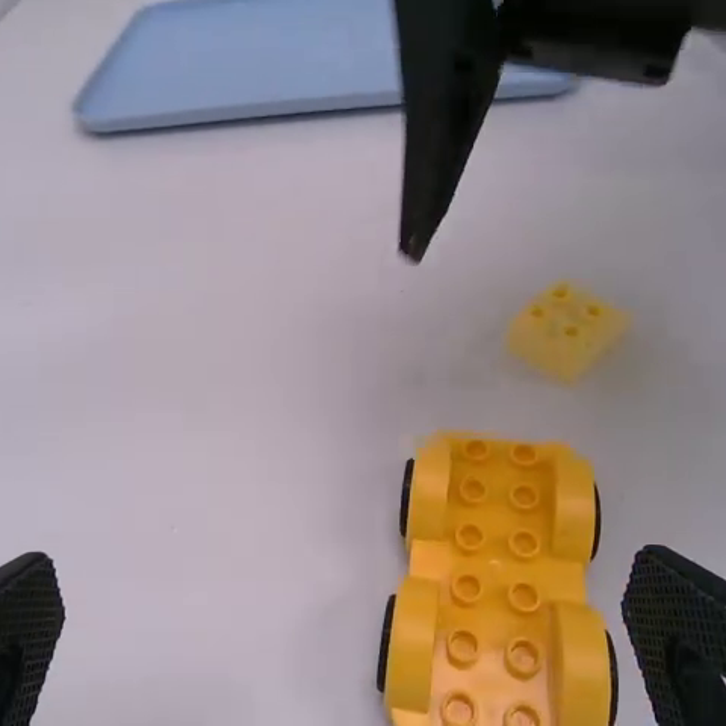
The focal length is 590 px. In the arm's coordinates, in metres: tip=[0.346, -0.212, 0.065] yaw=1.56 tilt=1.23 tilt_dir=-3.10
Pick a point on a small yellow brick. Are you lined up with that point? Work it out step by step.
Small yellow brick: at (566, 330)
Going straight down, the gripper lands at: (389, 712)
Error right in the image ≈ 0.080 m
Error up in the image ≈ 0.136 m
Image right, in the arm's axes = (cos(yaw), sin(yaw)) = (cos(1.56), sin(1.56)) = (0.011, 1.000)
Image up, in the arm's axes = (-sin(yaw), cos(yaw)) = (-1.000, 0.011)
Move = error right × image right + error up × image up = 0.080 × (0.011, 1.000) + 0.136 × (-1.000, 0.011) = (-0.135, 0.081) m
Target = tip + move = (0.346, -0.212) + (-0.135, 0.081) = (0.211, -0.131) m
Distance to move = √((-0.135)² + 0.081²) = 0.157 m
Lined up (within 0.02 m)? 0.157 ≥ 0.02, so no
